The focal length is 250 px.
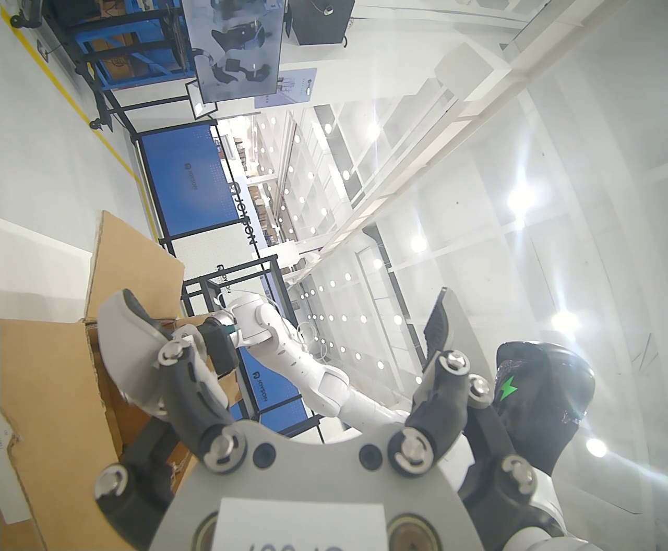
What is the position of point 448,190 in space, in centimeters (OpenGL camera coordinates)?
(262.0, 182.2, -500.8)

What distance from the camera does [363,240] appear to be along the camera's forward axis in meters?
6.626

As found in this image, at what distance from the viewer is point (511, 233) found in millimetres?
4239

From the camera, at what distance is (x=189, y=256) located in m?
3.182

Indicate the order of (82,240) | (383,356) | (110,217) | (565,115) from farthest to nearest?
(383,356)
(565,115)
(82,240)
(110,217)

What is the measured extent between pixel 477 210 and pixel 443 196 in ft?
2.490

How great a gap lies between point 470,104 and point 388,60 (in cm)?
186.4

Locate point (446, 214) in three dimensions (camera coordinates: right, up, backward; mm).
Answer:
(2601, 1345, -5029)

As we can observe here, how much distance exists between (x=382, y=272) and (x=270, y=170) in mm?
3732

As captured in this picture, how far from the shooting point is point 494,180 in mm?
4369

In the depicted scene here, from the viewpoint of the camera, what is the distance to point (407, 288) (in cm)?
583.9

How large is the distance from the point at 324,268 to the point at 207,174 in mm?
4665

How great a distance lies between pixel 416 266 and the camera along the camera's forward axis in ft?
18.498

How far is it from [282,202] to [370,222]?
233.6 centimetres

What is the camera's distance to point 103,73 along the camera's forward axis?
6.930 ft

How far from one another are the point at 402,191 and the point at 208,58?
15.477 ft

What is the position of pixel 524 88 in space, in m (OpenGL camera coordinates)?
(3.618, 3.378, -4.048)

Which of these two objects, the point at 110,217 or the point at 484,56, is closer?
the point at 110,217

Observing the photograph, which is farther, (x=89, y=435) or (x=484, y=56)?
(x=484, y=56)

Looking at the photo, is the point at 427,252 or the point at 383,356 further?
the point at 383,356

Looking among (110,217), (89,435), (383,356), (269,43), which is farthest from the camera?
(383,356)

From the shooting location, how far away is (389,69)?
11.937ft

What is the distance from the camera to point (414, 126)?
4840mm
